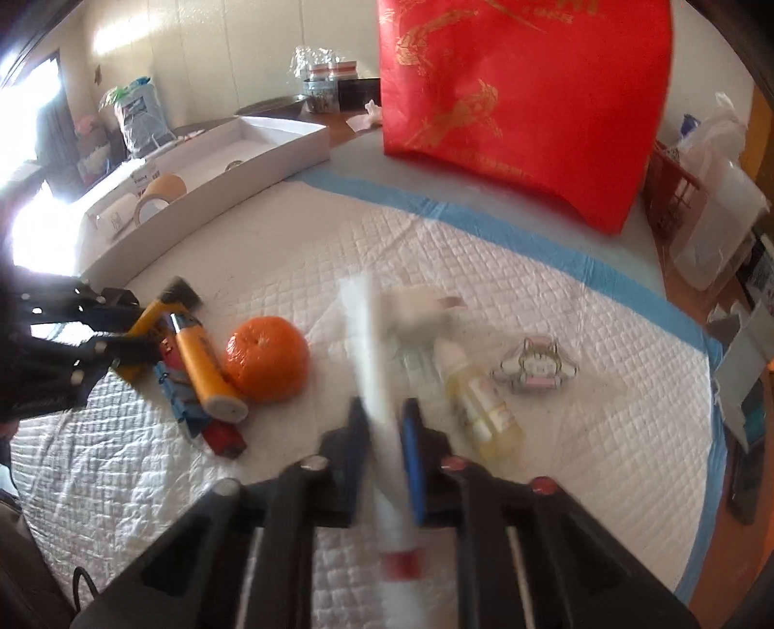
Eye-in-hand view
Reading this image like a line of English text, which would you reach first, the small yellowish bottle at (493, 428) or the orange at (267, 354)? the orange
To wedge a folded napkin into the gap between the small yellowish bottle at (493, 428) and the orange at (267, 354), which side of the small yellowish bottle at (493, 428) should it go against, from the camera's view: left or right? left
